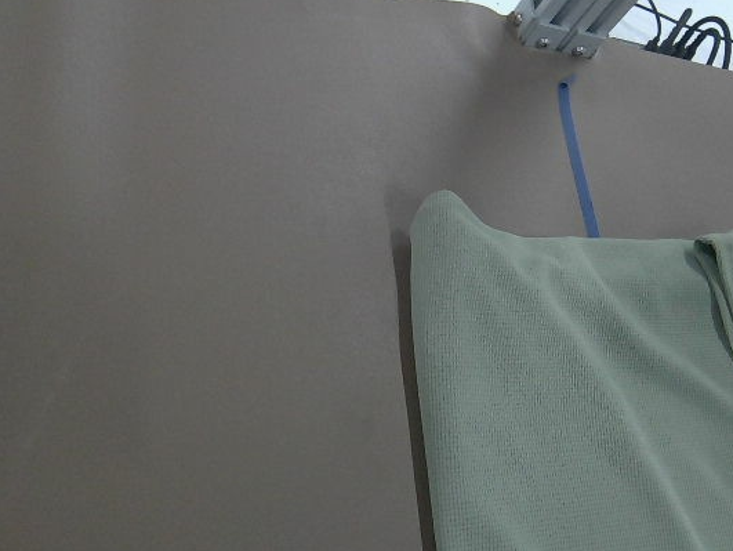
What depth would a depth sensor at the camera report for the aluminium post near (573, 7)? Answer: 18.4 inches
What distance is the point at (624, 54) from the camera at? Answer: 21.1 inches
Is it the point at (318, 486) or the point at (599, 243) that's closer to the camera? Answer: the point at (318, 486)
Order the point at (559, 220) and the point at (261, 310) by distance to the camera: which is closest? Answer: the point at (261, 310)
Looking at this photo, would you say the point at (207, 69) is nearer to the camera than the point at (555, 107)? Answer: yes
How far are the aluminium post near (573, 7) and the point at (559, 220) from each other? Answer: 6.2 inches
